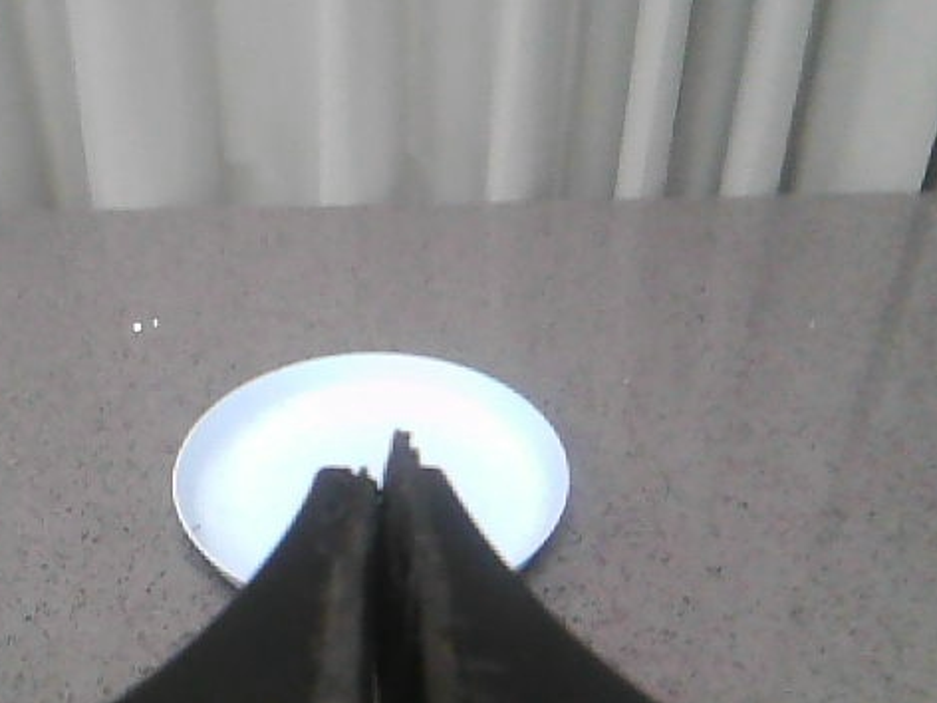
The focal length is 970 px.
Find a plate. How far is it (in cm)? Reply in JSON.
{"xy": [294, 429], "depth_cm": 50.8}
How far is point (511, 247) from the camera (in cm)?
69.5
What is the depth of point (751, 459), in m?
0.487
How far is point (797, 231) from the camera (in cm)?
71.1
